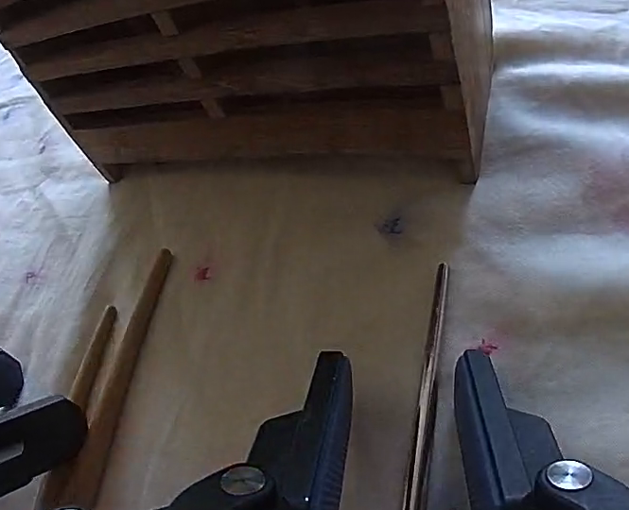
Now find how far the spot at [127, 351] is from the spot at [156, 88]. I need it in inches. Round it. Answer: 3 inches
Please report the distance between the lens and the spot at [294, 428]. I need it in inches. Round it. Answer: 4 inches
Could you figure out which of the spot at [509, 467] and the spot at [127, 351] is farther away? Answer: the spot at [127, 351]
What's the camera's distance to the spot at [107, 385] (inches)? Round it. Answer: 6 inches
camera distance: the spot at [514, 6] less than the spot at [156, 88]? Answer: no
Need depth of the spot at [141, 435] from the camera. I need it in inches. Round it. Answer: 6 inches
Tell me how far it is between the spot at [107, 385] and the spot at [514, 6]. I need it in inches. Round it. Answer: 7 inches
